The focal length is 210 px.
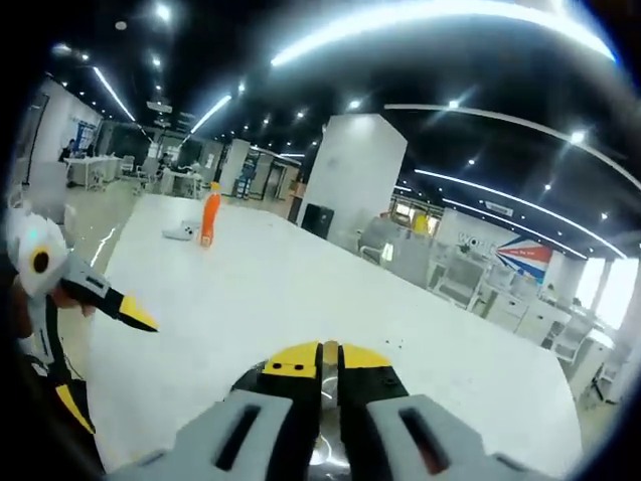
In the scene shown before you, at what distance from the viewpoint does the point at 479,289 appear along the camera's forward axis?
1.702 m

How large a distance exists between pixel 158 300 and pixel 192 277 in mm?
143

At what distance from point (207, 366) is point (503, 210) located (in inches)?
276.54

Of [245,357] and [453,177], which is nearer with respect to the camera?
[245,357]

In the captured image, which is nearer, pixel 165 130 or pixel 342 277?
pixel 342 277

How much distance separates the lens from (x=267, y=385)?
61 mm

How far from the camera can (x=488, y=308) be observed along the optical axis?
161.5 centimetres

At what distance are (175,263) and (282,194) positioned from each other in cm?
611.5

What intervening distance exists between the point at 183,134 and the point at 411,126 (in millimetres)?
7073

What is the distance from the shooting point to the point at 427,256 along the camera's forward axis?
195.4 centimetres

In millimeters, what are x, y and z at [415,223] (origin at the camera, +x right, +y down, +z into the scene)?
(1144, -204, 2393)

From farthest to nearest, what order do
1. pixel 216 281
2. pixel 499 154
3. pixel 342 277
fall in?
pixel 499 154 → pixel 342 277 → pixel 216 281

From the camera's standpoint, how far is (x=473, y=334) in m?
0.551

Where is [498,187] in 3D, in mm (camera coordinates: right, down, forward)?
(4061, -1239, 3488)

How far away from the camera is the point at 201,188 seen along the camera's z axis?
4970 mm

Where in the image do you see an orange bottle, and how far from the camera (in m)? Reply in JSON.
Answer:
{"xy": [210, 218], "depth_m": 0.672}

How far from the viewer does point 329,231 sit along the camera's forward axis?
3.102 m

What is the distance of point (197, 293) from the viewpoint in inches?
16.60
